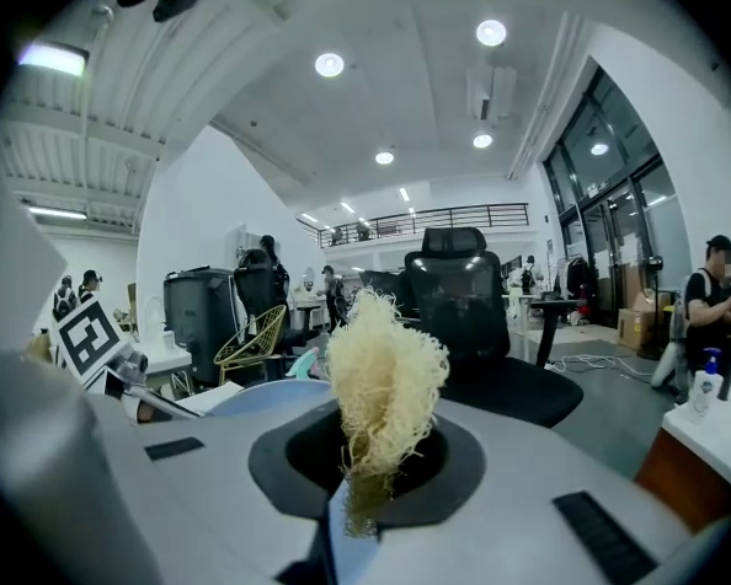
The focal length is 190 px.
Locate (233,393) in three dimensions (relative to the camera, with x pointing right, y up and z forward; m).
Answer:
(-0.431, -0.324, 0.486)

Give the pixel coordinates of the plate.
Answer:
(271, 397)

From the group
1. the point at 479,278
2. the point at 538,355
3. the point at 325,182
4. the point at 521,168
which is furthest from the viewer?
the point at 325,182

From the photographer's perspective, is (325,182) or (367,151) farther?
(325,182)

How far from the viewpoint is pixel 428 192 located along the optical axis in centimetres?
500.4

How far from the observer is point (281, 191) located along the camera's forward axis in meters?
5.621

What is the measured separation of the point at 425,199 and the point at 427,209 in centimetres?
31.5

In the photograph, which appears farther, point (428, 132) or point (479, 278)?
point (428, 132)

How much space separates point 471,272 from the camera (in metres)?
0.825

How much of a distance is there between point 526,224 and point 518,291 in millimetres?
4450

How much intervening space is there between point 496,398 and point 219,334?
5.853 ft

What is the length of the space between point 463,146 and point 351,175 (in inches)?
137.17

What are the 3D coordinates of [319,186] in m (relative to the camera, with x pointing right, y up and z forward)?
(-1.666, 3.770, 6.001)

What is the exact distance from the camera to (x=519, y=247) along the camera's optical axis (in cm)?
406.4

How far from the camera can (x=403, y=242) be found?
17.136 feet

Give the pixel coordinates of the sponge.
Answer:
(382,376)

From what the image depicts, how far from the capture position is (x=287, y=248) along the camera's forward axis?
3.499m

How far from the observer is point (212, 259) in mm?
2169

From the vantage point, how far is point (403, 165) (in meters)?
4.845
